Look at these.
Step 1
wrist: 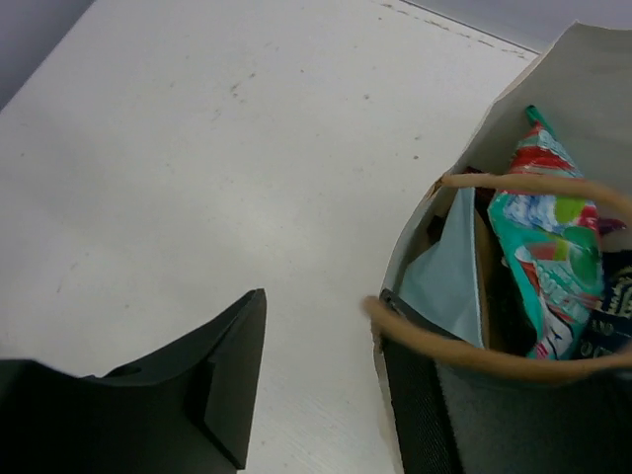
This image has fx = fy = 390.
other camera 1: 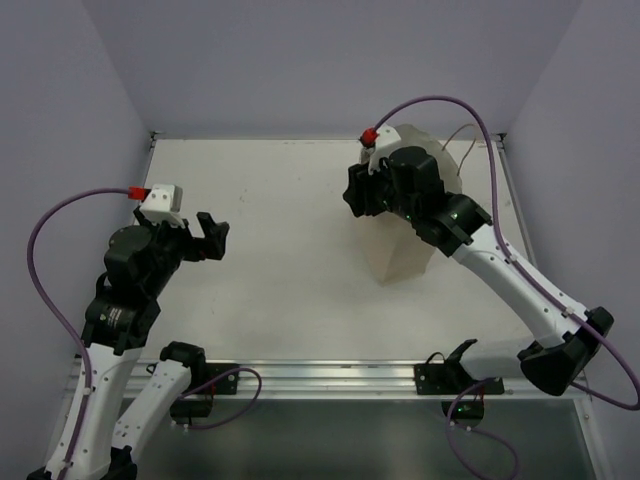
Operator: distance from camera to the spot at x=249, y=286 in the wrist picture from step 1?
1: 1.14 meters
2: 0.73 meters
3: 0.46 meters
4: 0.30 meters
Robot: 3
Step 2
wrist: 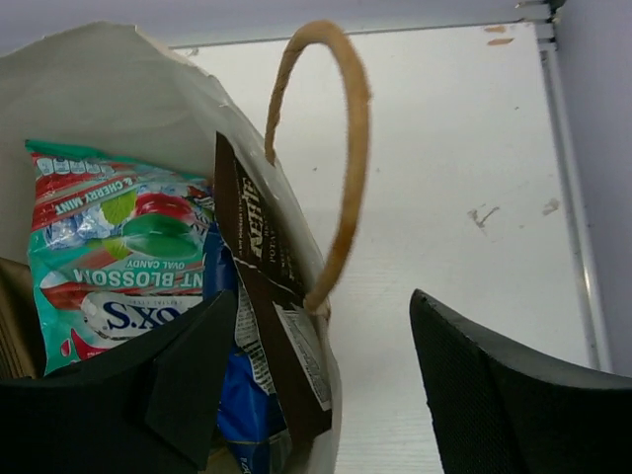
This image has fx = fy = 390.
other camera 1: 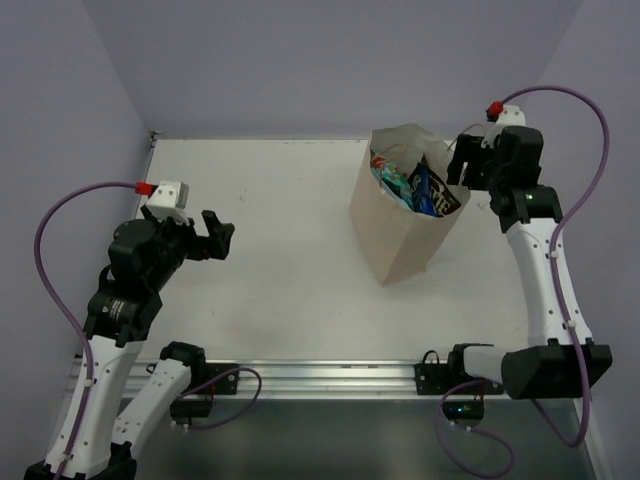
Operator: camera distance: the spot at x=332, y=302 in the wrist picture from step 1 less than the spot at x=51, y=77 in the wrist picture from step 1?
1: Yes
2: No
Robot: 1
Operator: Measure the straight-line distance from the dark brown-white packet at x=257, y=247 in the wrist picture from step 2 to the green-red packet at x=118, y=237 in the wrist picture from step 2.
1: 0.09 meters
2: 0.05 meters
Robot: 1
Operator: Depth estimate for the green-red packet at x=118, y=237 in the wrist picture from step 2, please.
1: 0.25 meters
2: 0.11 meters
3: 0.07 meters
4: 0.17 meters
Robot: 1
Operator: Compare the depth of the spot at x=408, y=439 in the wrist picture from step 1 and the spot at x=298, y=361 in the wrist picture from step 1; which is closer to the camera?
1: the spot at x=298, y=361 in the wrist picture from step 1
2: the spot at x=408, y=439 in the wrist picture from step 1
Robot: 2
